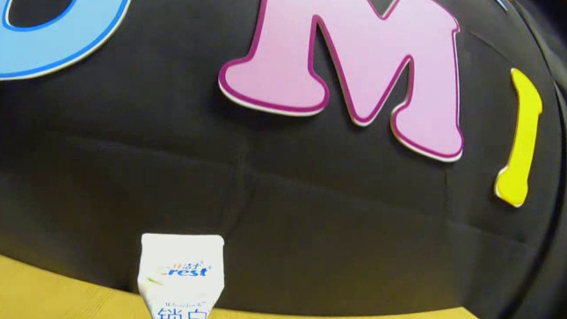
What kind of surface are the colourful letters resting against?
A smooth black surface
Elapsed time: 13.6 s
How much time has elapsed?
The elapsed time is 13.6 seconds.
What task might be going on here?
Possibly handling or arranging the colourful letters
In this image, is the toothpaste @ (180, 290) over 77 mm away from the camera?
yes
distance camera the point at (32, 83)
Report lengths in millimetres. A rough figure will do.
217 mm
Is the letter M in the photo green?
No, the M is pink.
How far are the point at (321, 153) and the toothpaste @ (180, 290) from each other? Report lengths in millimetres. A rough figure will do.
232 mm
